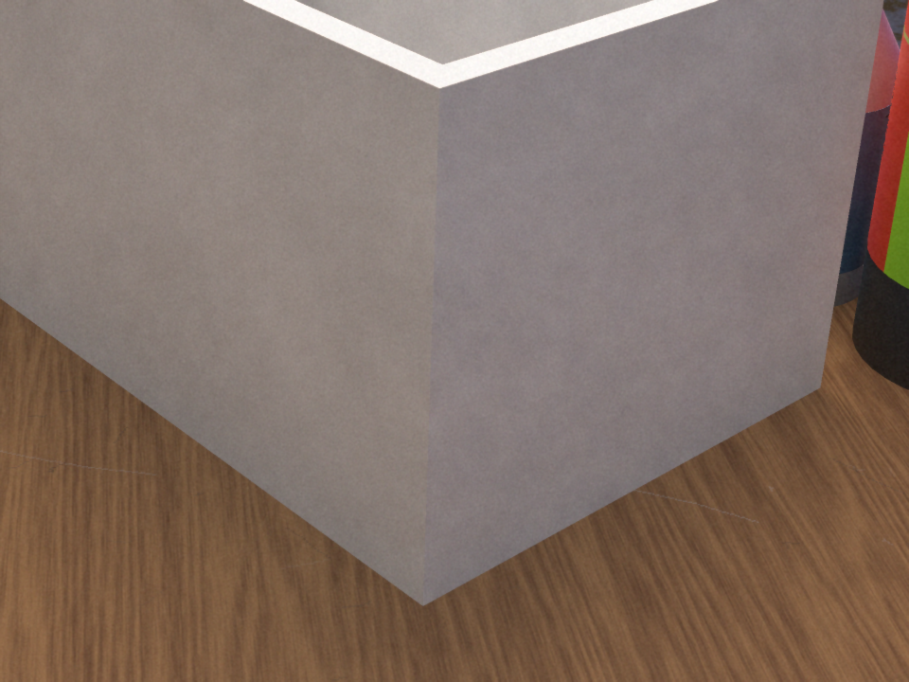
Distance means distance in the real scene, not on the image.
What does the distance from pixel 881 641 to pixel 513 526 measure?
4.63 inches

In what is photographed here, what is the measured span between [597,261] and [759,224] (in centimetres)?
8.1

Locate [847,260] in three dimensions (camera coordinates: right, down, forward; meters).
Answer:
(0.158, -0.032, 0.705)

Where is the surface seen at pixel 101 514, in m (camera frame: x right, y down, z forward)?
(-0.115, 0.057, 0.574)

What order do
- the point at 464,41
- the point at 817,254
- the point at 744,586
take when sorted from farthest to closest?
the point at 464,41
the point at 817,254
the point at 744,586

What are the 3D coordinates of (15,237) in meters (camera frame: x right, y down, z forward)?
(-0.167, -0.039, 0.668)

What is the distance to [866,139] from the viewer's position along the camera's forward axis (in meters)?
0.678

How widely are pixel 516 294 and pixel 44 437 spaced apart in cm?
19.7

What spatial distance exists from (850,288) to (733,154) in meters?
0.177

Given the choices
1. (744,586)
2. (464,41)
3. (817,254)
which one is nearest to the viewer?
(744,586)

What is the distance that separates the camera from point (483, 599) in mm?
544

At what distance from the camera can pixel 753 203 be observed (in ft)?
1.894

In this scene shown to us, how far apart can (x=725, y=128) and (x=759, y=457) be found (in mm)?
129

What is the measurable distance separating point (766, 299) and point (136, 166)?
0.719ft

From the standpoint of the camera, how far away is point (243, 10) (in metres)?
0.508

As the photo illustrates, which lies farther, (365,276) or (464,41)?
(464,41)

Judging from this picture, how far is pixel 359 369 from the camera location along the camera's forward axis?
524mm

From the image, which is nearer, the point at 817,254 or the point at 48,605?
the point at 48,605

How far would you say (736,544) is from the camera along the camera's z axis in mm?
573

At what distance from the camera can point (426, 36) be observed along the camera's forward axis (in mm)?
745

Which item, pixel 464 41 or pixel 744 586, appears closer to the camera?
pixel 744 586

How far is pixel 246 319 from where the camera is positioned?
562mm

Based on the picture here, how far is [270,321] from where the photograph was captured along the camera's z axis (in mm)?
552
